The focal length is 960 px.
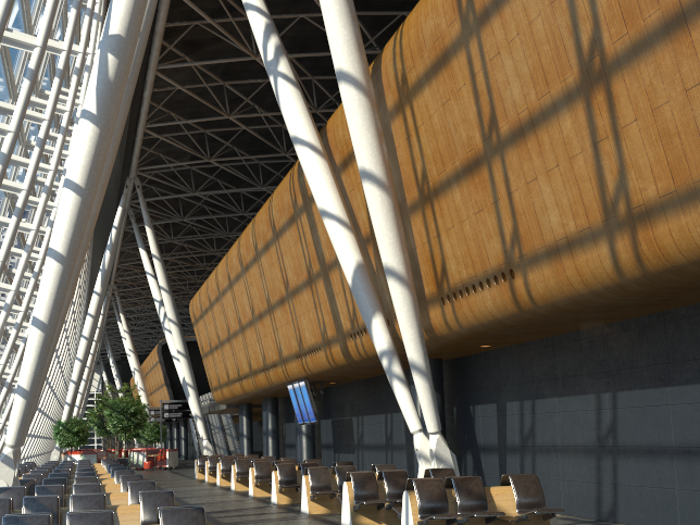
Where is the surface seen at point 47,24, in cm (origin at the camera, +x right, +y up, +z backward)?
(-367, 288, -1165)

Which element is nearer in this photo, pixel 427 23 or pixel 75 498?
pixel 75 498

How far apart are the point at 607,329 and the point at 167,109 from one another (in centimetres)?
3380

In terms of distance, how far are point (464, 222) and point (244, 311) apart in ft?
61.5

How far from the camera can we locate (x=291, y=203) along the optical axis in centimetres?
2385

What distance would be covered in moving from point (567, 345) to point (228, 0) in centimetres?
2218

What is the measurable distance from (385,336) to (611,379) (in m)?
4.98

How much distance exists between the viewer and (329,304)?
2283cm

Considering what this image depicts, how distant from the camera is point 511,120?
509 inches

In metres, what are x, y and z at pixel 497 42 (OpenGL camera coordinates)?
(1.90, 2.83, -12.83)

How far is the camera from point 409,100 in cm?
1584

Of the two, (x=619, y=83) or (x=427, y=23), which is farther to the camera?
(x=427, y=23)

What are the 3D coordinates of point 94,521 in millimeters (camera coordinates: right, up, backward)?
(-2244, -2267, -8156)

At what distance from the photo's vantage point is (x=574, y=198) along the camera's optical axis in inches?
470

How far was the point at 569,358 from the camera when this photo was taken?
16112mm

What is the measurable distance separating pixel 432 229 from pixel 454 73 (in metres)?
2.98

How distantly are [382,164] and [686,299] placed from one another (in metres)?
5.97

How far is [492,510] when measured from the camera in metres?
12.5

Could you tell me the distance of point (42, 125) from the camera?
14.1 metres

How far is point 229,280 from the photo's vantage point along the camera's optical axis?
33820 millimetres

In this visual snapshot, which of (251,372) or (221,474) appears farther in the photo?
(251,372)

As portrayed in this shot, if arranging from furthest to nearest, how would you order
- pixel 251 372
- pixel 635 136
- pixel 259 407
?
pixel 259 407 → pixel 251 372 → pixel 635 136

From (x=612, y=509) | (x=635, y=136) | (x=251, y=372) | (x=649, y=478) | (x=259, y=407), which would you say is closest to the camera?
(x=635, y=136)
